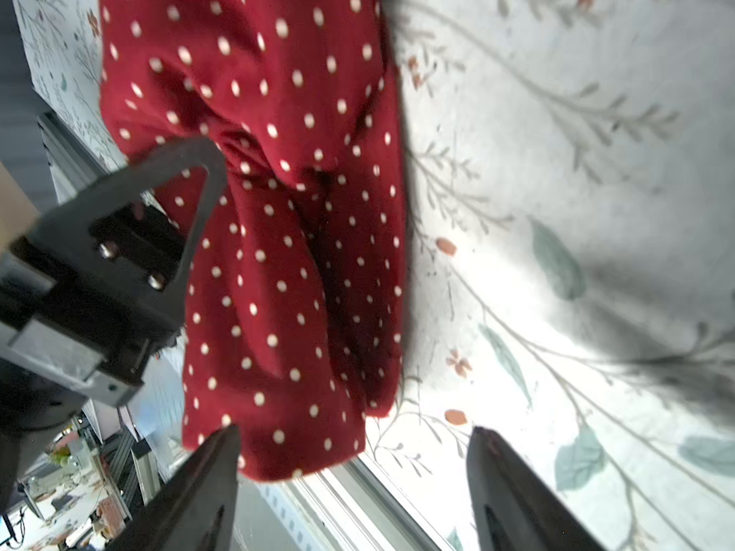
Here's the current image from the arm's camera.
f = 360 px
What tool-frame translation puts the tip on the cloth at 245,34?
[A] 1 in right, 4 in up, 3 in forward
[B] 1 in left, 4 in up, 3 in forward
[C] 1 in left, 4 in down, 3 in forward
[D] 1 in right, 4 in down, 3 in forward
[B] 1 in left, 4 in up, 3 in forward

